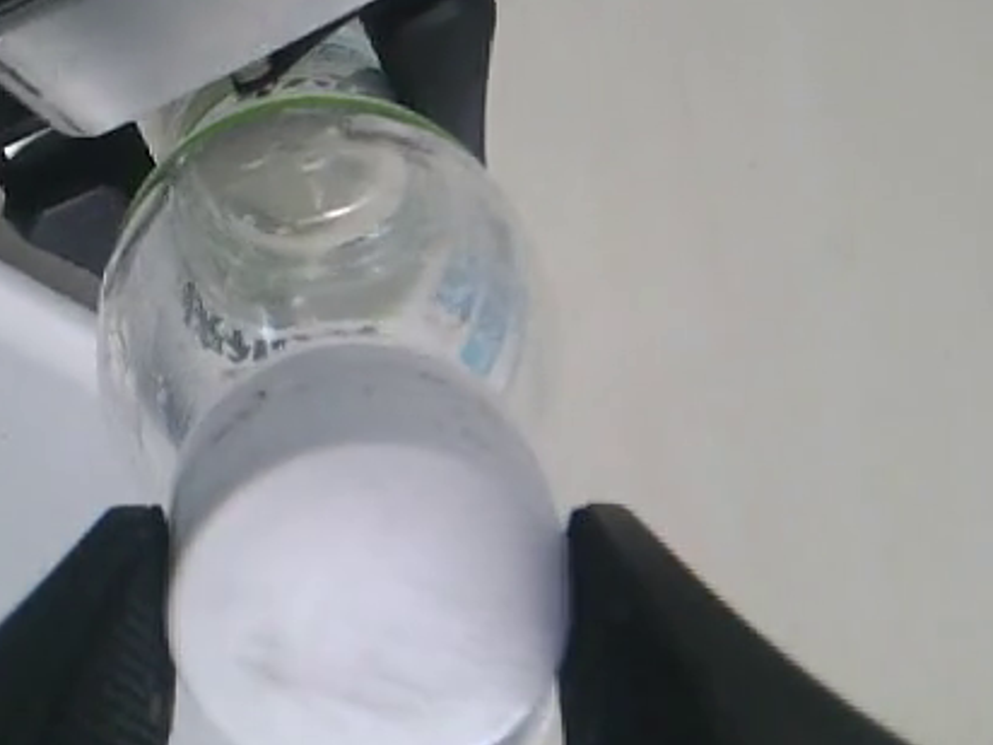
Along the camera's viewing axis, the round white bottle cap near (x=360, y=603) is 9.6 cm out.
